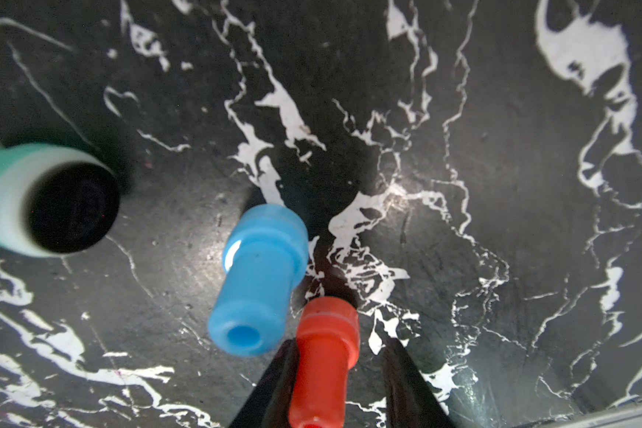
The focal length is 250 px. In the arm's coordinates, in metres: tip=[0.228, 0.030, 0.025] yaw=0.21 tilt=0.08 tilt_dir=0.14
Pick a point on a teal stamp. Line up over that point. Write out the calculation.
Teal stamp: at (57, 199)
Spot straight below the gripper: (345, 350)
Offset right in the image: about -0.070 m
Offset up in the image: about 0.063 m
Image right, in the arm's axes = (cos(yaw), sin(yaw)) = (cos(0.21), sin(0.21)) = (0.978, 0.208)
Image up, in the arm's axes = (-sin(yaw), cos(yaw)) = (-0.208, 0.978)
Move = offset right * image right + offset up * image up = -0.070 * (0.978, 0.208) + 0.063 * (-0.208, 0.978) = (-0.082, 0.047) m
Goal = tip + move = (0.228, 0.030) + (-0.082, 0.047) = (0.146, 0.077) m
Distance to move = sqrt((-0.082)^2 + 0.047^2) = 0.095 m
Lined up before moving (within 0.02 m)? 0.095 >= 0.02, so no
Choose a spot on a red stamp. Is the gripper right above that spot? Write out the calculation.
Red stamp: at (325, 353)
Spot straight below the gripper: (345, 350)
Offset right in the image: about -0.007 m
Offset up in the image: about 0.013 m
Image right, in the arm's axes = (cos(yaw), sin(yaw)) = (cos(0.21), sin(0.21)) = (0.978, 0.208)
Image up, in the arm's axes = (-sin(yaw), cos(yaw)) = (-0.208, 0.978)
Move = offset right * image right + offset up * image up = -0.007 * (0.978, 0.208) + 0.013 * (-0.208, 0.978) = (-0.010, 0.011) m
Goal = tip + move = (0.228, 0.030) + (-0.010, 0.011) = (0.218, 0.041) m
Distance to move = sqrt((-0.010)^2 + 0.011^2) = 0.015 m
Lined up (within 0.02 m)? 0.015 < 0.02, so yes
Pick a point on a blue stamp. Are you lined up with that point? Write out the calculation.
Blue stamp: at (260, 281)
Spot straight below the gripper: (345, 350)
Offset right in the image: about -0.023 m
Offset up in the image: about 0.046 m
Image right, in the arm's axes = (cos(yaw), sin(yaw)) = (cos(0.21), sin(0.21)) = (0.978, 0.208)
Image up, in the arm's axes = (-sin(yaw), cos(yaw)) = (-0.208, 0.978)
Move = offset right * image right + offset up * image up = -0.023 * (0.978, 0.208) + 0.046 * (-0.208, 0.978) = (-0.032, 0.040) m
Goal = tip + move = (0.228, 0.030) + (-0.032, 0.040) = (0.196, 0.070) m
Distance to move = sqrt((-0.032)^2 + 0.040^2) = 0.051 m
Lined up (within 0.02 m)? 0.051 >= 0.02, so no
